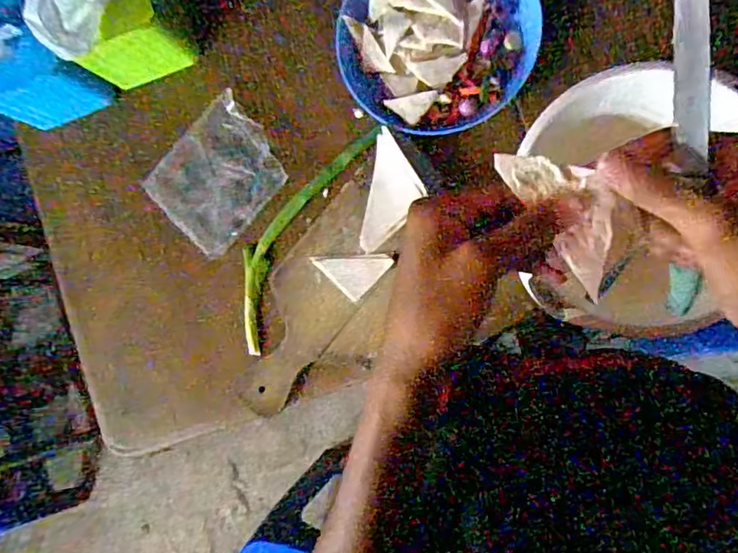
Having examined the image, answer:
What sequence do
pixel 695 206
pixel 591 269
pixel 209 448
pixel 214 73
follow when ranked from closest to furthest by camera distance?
pixel 695 206, pixel 591 269, pixel 214 73, pixel 209 448

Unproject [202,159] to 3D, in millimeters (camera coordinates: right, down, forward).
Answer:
(-194, -138, 712)

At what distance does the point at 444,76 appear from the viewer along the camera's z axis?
0.63 meters

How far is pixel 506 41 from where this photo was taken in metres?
0.62

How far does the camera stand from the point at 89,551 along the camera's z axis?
5.125ft

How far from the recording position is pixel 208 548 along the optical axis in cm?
148.2

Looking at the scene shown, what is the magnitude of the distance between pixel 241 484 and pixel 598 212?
1345mm

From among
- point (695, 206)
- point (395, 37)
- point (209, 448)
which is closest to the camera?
point (695, 206)

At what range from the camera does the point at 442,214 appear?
0.946 ft

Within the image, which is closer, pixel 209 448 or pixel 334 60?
pixel 334 60

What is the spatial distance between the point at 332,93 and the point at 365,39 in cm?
7.0

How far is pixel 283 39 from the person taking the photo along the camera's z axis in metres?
0.70

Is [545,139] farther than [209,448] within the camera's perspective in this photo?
No

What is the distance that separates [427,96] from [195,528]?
1286mm

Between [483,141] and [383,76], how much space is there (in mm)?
136

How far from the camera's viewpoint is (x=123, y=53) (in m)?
0.70

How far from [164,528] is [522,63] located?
139.9 centimetres

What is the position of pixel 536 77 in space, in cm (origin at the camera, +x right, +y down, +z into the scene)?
(18.4, -21.7, 61.2)

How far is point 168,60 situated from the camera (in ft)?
2.37

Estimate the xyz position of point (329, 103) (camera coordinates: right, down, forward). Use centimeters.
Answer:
(-4.2, -20.0, 68.0)

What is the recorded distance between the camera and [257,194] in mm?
695

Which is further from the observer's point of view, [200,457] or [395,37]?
[200,457]

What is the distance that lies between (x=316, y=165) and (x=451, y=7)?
22.9 cm
